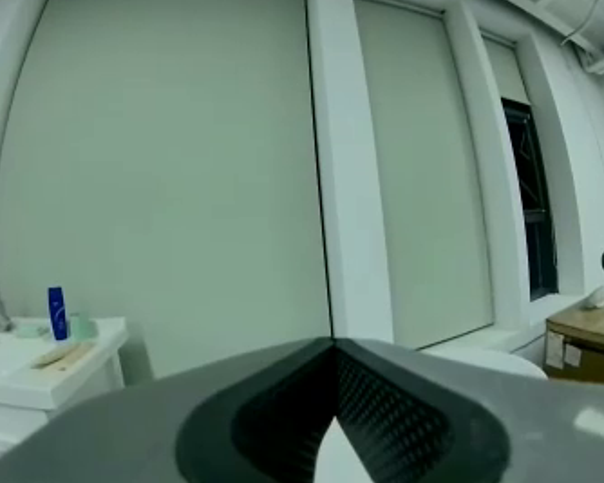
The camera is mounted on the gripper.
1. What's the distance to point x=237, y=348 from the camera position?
Approximately 1.095 m
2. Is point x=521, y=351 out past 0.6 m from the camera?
Yes
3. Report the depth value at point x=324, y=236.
Approximately 1.167 m
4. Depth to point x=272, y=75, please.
Approximately 1.127 m
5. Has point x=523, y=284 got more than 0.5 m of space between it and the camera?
Yes
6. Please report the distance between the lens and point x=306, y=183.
Approximately 1.158 m
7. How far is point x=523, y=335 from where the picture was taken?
Approximately 1.150 m
